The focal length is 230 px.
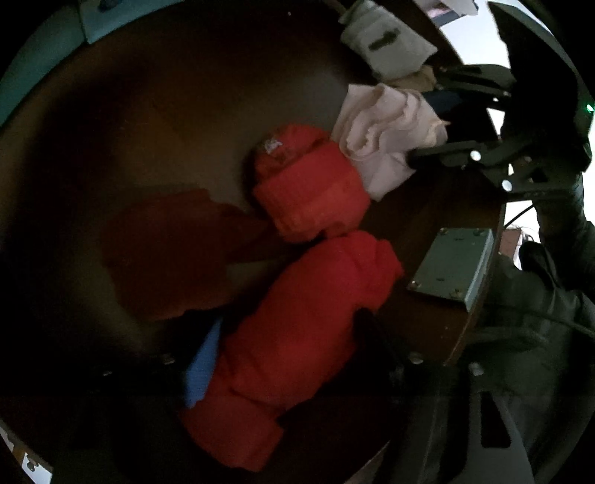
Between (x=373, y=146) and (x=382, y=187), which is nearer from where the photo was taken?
(x=373, y=146)

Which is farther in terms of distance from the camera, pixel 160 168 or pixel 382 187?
pixel 382 187

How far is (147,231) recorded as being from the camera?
98 mm

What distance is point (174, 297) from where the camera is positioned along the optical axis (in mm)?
105

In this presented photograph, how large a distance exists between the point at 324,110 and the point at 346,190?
83 millimetres

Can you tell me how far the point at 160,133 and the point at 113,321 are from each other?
11.9 centimetres

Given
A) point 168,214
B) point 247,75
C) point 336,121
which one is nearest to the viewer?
point 168,214

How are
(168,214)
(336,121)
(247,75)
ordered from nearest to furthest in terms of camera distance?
(168,214) → (247,75) → (336,121)

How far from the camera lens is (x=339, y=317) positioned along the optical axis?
10.8cm

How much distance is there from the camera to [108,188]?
0.10 meters

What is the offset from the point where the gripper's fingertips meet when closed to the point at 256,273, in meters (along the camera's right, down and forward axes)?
(-0.021, -0.023, 0.010)

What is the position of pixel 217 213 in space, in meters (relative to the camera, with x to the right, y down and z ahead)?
(-0.039, -0.022, 0.115)

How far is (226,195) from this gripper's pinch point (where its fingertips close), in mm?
81

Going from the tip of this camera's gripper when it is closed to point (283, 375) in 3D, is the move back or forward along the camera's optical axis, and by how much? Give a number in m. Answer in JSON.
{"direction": "back", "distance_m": 0.033}

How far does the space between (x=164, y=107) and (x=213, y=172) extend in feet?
0.19

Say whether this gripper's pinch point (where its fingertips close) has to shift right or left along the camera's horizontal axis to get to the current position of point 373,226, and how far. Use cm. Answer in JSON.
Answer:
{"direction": "right", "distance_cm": 6.8}

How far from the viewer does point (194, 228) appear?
108mm

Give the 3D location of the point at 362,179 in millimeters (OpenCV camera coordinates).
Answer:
(45, -47, 133)

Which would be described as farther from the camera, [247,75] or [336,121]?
[336,121]

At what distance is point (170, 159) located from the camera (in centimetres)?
11.3

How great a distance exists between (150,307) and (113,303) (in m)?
0.04

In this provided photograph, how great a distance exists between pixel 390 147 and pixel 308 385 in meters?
0.14

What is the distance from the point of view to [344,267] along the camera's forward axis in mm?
116

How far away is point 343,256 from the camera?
0.12 meters

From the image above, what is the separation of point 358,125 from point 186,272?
13.3cm

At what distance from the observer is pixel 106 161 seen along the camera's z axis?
0.311 feet

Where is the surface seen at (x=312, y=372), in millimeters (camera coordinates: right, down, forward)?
(11, 58, 101)
